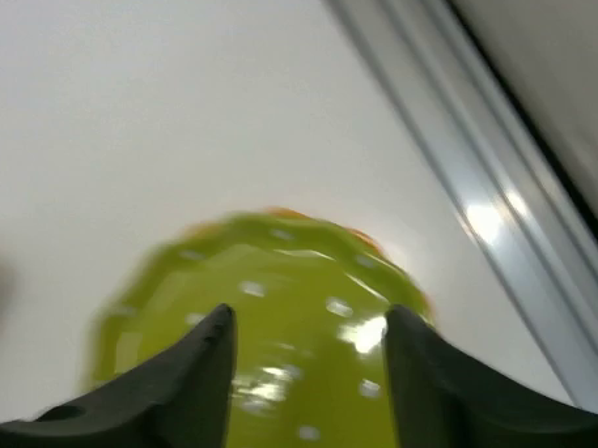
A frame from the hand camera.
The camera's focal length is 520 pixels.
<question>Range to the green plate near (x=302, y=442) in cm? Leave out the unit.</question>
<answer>26.7</answer>
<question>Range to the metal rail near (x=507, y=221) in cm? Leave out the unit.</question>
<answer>30.9</answer>
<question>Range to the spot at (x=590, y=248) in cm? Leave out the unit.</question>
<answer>30.4</answer>
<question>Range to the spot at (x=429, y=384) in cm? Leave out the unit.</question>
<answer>8.8</answer>
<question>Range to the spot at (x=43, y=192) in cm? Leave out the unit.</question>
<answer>33.0</answer>
